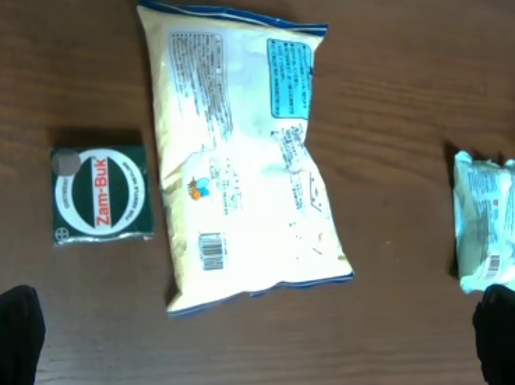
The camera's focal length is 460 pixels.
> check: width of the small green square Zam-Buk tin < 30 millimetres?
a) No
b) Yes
a
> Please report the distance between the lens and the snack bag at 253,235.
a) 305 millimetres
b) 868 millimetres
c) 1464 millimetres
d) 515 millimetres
a
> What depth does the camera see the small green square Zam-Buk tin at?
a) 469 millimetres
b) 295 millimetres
b
